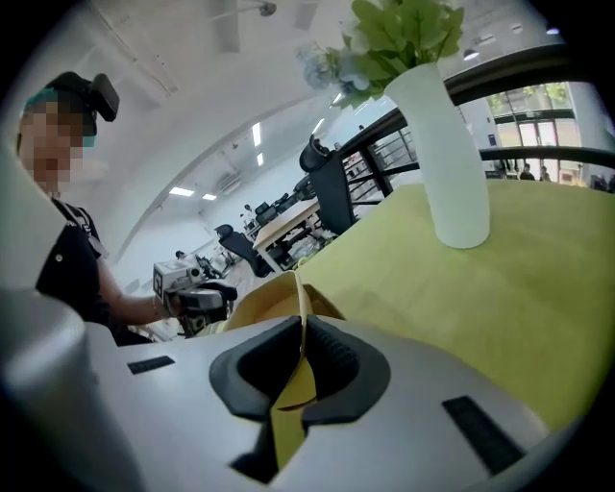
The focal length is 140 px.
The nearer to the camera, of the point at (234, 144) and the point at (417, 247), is the point at (417, 247).
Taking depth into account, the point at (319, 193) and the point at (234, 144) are 372.6 cm apart.
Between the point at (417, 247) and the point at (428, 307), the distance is 11.5 cm.
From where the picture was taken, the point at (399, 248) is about 24.2 cm away.
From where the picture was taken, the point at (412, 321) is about 13.5 cm away.
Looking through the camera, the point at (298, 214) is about 128.3 cm away.
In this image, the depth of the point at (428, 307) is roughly 13.5 cm.
